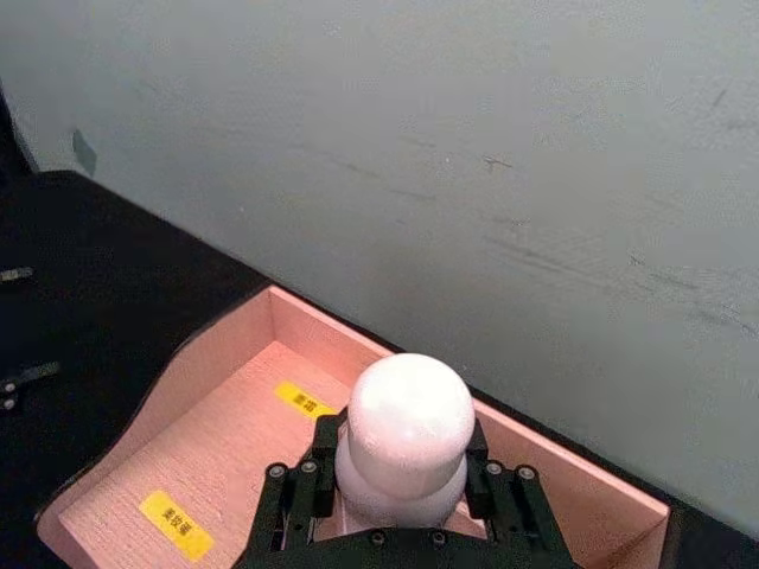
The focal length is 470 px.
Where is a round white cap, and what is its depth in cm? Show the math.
Position in the image: (409, 408)
Edge pixels: (411, 355), (411, 497)
Size in pixels = 497 − 355 = 142 px
Actual size ≈ 3.7 cm
Distance from the camera = focal length × actual size / size in pixels = 470 × 3.7 / 142 = 12.2 cm
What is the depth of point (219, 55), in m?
0.415
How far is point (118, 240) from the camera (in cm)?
59.6
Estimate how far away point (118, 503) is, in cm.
26.5
